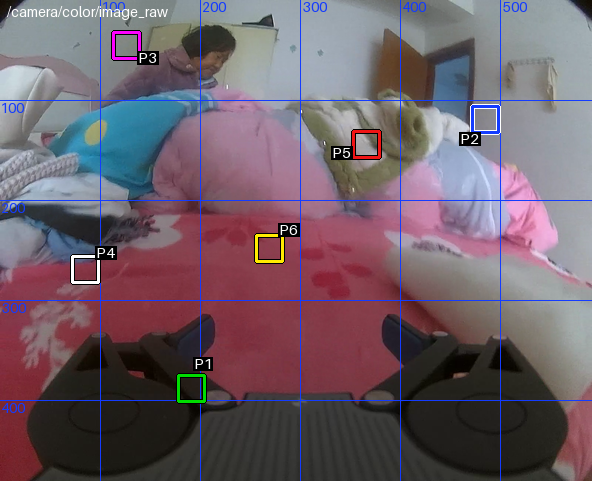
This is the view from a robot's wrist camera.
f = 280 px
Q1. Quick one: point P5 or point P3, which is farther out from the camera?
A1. I think point P3.

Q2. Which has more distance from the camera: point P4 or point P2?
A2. Point P2 sits farther back.

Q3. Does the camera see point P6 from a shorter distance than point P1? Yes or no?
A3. no

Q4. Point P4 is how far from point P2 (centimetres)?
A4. Just about 245.9 cm.

